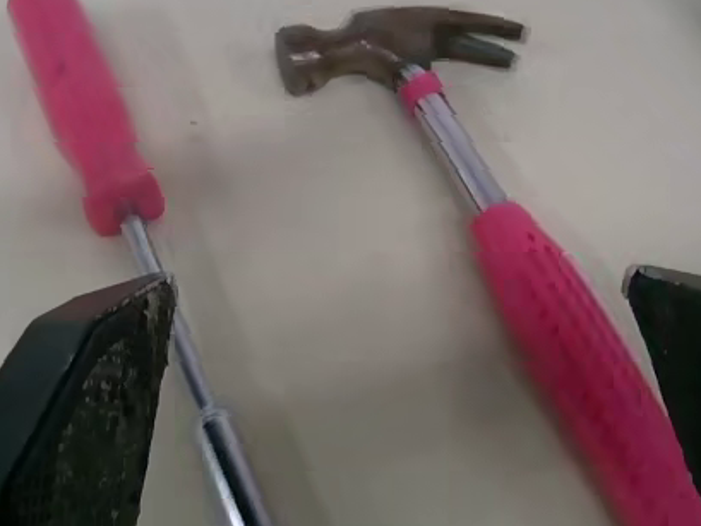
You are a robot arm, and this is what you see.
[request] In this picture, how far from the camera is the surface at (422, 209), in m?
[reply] 0.160 m
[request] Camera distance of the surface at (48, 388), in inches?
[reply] 2.6 in
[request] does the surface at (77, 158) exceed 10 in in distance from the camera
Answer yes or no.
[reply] no
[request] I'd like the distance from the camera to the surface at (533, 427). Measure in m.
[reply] 0.136 m
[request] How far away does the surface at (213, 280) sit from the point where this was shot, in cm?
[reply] 14.8 cm
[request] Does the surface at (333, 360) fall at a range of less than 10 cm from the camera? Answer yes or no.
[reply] no
